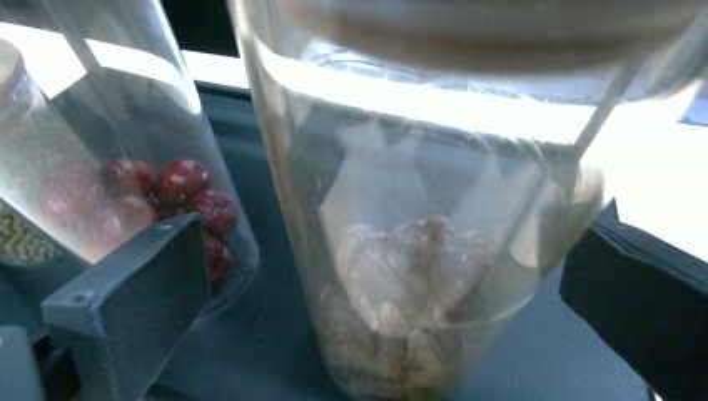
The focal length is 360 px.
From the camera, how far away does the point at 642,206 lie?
0.692 ft

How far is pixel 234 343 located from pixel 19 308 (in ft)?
0.343

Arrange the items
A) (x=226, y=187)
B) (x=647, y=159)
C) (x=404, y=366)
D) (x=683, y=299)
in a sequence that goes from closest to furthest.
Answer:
1. (x=683, y=299)
2. (x=404, y=366)
3. (x=226, y=187)
4. (x=647, y=159)

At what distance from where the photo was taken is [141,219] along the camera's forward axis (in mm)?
115

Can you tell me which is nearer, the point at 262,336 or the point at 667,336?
the point at 667,336

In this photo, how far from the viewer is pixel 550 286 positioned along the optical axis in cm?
17.0

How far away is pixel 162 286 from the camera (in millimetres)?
70

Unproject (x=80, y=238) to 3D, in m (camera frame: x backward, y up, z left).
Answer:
(-0.111, -0.012, 0.084)

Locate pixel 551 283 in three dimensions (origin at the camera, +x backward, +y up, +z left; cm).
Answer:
(-17.1, -3.9, -9.4)

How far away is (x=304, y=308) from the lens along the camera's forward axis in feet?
0.541

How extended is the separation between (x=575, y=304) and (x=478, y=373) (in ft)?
0.253

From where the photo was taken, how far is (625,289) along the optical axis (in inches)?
2.83

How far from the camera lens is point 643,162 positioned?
0.232m

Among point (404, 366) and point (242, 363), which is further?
point (242, 363)

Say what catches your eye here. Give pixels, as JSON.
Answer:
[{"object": "nut jar", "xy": [418, 251]}]

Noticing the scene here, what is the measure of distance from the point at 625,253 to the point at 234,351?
0.143 m

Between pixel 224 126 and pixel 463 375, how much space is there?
20.8cm

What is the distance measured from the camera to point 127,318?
6.0cm
